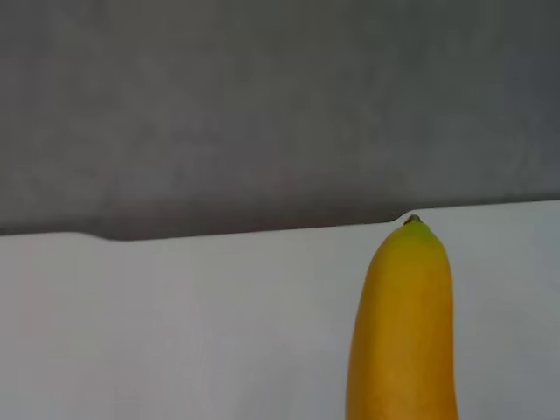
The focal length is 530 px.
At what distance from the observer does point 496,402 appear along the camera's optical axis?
432mm

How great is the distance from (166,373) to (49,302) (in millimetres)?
129

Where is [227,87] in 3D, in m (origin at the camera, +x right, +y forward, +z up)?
(-0.043, 0.499, 0.117)

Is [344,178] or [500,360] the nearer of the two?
[500,360]

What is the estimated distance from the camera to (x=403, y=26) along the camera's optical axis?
50.4 cm

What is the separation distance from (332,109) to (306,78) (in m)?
0.05

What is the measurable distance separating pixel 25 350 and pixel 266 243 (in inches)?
9.57

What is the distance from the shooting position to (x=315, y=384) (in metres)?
0.41

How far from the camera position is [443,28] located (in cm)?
51.5

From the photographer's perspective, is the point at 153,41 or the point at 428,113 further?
the point at 428,113

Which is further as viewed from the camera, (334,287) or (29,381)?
(334,287)

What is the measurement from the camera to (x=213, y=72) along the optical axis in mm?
486

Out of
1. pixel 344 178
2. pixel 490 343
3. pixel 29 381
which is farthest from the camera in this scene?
pixel 344 178

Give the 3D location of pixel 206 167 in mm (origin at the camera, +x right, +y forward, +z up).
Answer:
(-70, 552, 47)

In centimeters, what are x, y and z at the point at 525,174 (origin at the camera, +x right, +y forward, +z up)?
(31.3, 67.0, 4.7)

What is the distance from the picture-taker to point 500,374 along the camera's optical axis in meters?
0.46

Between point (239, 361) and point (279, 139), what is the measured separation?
234mm

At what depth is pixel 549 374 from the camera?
1.518ft

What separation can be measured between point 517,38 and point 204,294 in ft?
1.32

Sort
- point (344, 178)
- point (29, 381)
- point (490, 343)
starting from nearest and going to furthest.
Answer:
point (29, 381) → point (490, 343) → point (344, 178)

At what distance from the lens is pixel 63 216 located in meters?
0.55

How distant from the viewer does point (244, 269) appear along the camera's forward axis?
52.1 cm

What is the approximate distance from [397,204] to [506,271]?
0.476 ft
